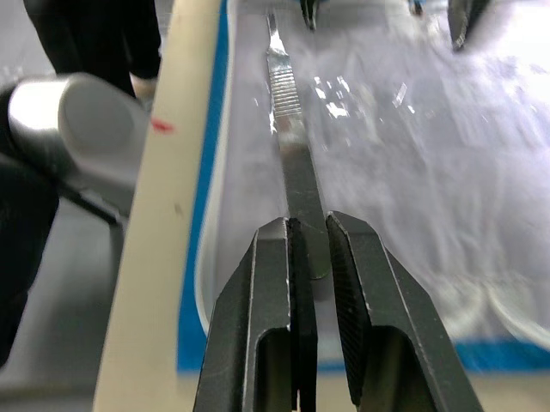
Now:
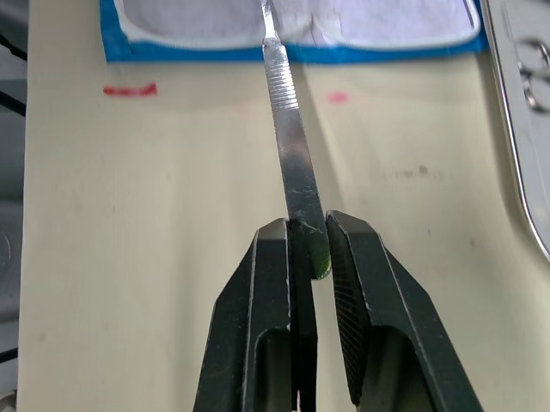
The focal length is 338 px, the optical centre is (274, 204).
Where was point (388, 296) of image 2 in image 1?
on the gripper
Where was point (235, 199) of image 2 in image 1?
out of view
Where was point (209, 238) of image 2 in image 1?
out of view
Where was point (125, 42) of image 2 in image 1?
hidden
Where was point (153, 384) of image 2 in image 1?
out of view
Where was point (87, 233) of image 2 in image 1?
out of view
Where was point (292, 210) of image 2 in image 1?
on the gripper
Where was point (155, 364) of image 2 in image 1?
out of view
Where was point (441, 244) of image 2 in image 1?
out of view
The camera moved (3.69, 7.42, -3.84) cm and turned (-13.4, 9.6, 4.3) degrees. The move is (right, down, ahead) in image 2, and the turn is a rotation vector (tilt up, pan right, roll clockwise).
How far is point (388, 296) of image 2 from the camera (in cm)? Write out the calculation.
Match in image 1: it moves with the camera, so can't triangulate
Depth by eye: about 6.3 cm
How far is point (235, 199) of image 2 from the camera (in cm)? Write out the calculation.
Match in image 1: out of view, so can't triangulate
Depth by eye: about 14.2 cm
